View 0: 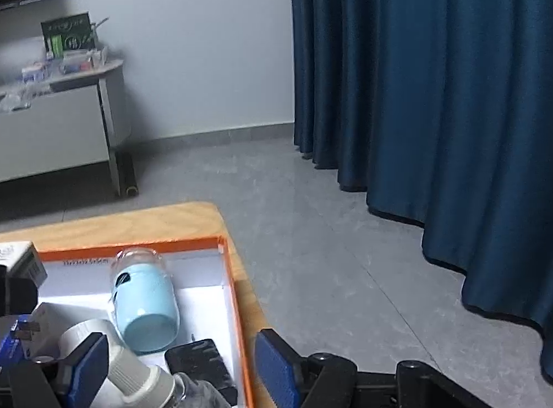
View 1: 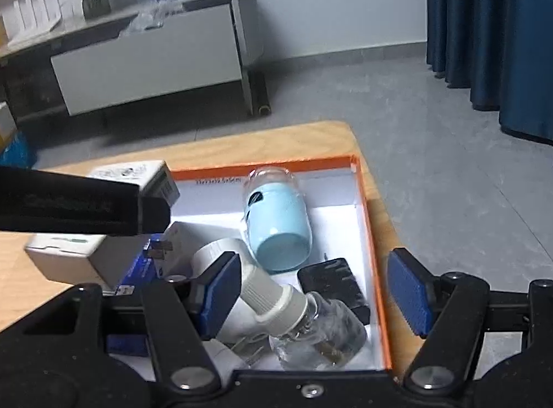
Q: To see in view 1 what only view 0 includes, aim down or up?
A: up
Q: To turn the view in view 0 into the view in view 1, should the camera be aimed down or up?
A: down
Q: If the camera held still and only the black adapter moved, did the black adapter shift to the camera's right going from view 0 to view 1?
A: yes
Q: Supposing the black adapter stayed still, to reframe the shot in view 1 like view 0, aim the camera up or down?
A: up
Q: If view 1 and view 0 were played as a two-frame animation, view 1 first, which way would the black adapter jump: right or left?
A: left
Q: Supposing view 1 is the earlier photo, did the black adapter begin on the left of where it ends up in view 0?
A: no
